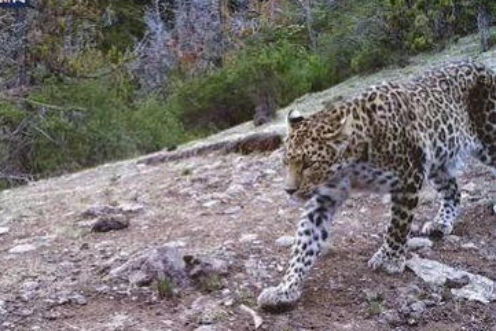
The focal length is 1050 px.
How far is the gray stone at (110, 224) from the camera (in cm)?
806.2
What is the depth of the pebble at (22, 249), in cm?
780.1
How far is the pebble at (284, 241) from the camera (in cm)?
727.7
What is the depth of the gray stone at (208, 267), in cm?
675.8
